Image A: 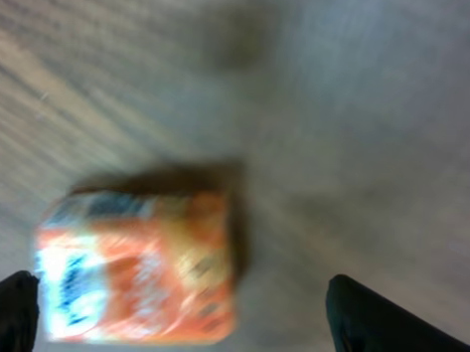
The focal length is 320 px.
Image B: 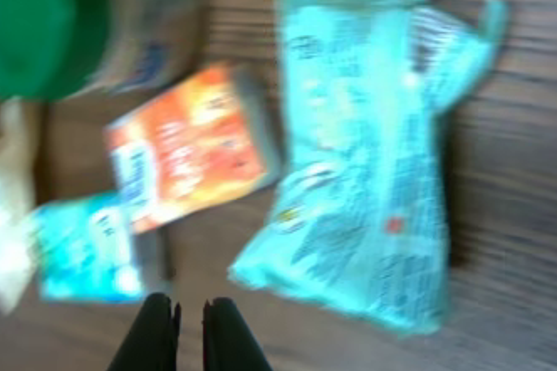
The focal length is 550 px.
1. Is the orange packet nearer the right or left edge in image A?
Left
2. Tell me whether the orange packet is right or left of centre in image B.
Left
